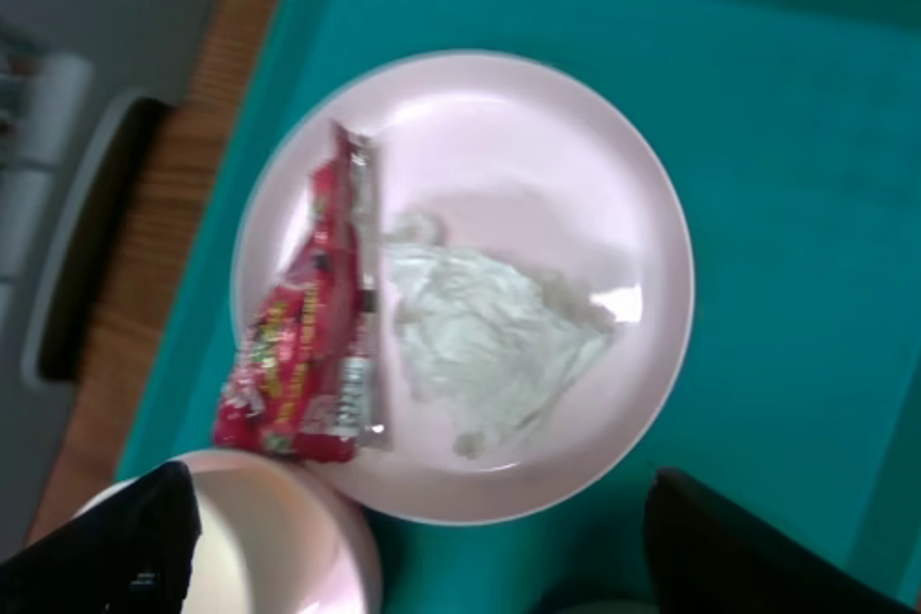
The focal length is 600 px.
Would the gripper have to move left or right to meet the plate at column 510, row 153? Right.
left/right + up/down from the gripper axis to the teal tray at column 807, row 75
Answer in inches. Right: 5.8 inches, up: 1.9 inches.
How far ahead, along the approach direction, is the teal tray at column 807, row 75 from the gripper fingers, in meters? ~0.167 meters.
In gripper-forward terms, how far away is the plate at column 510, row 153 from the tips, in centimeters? ~17.5 centimeters.
